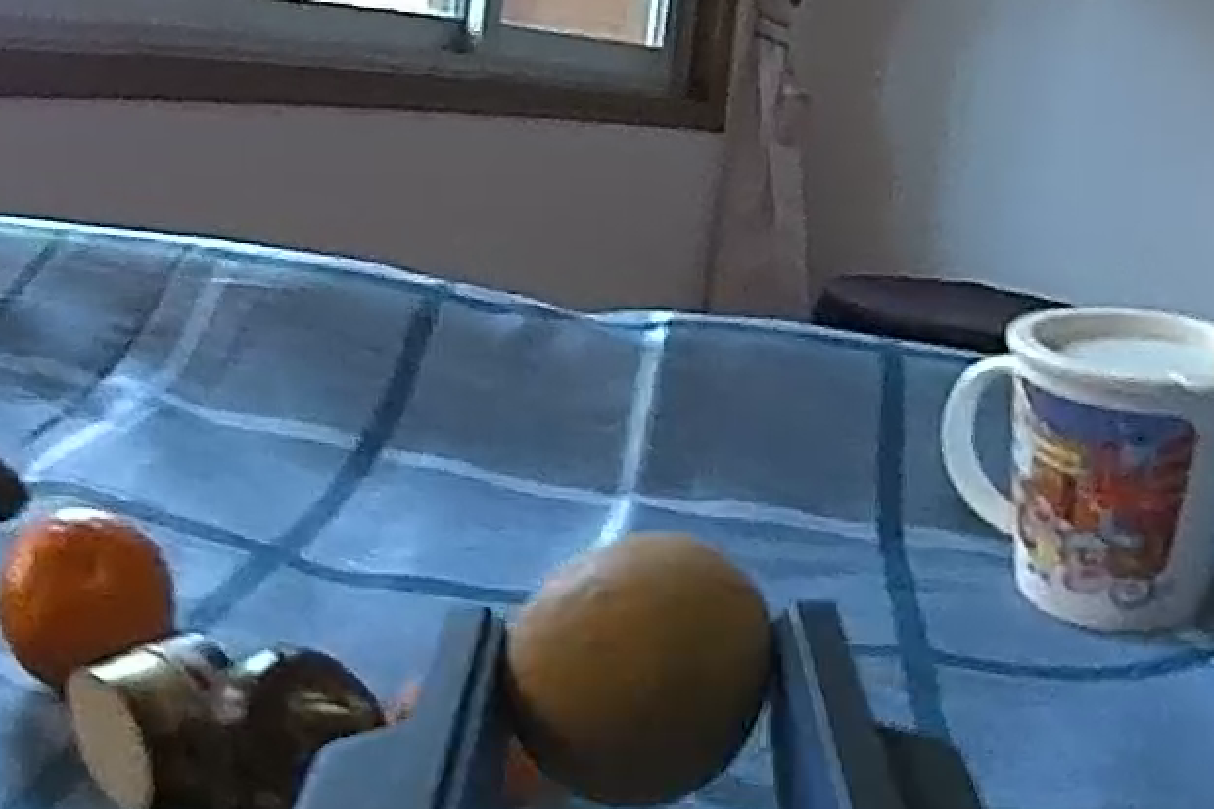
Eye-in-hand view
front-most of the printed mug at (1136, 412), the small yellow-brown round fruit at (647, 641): The small yellow-brown round fruit
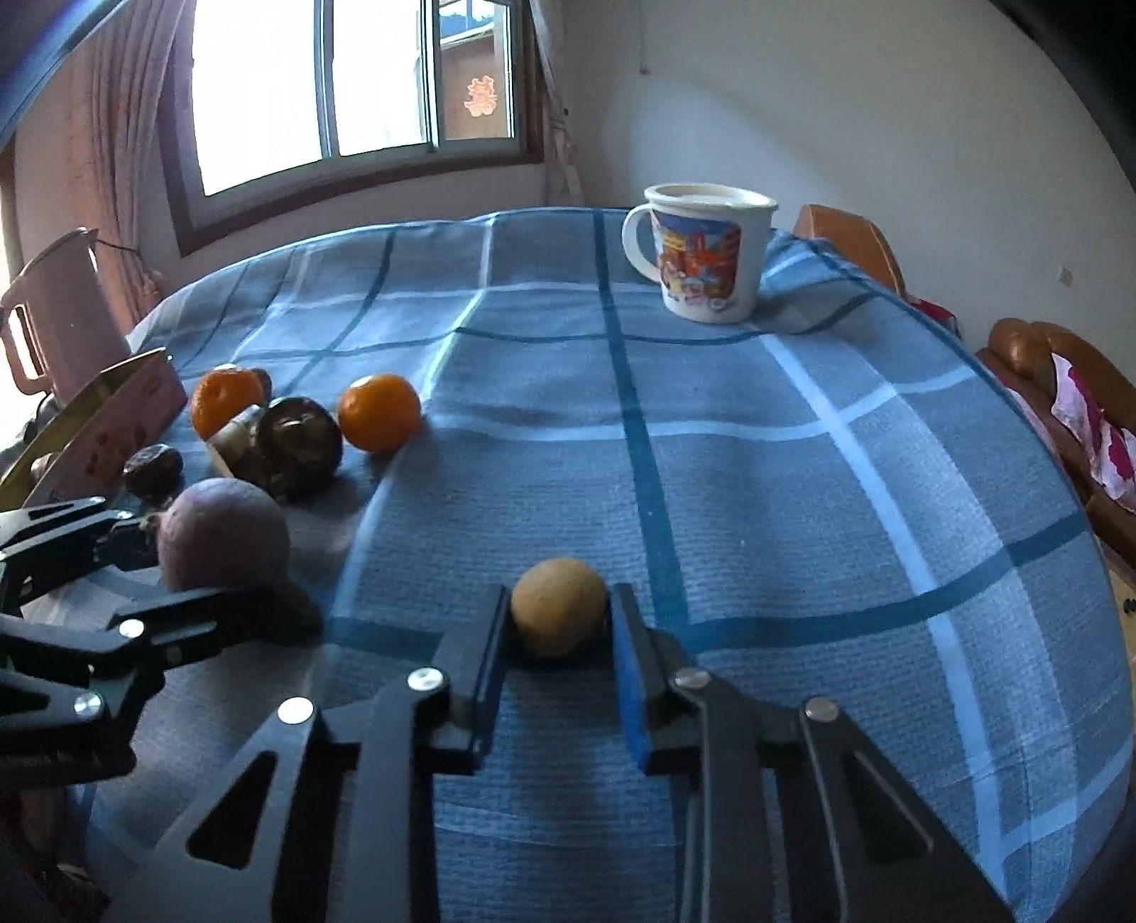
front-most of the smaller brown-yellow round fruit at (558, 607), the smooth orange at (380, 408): The smaller brown-yellow round fruit
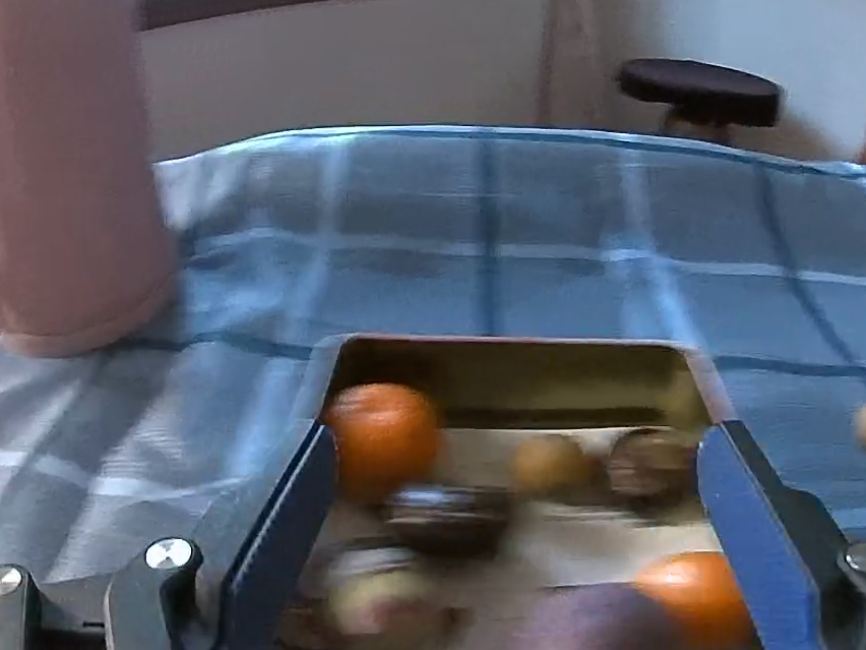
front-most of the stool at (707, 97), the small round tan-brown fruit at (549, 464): The small round tan-brown fruit
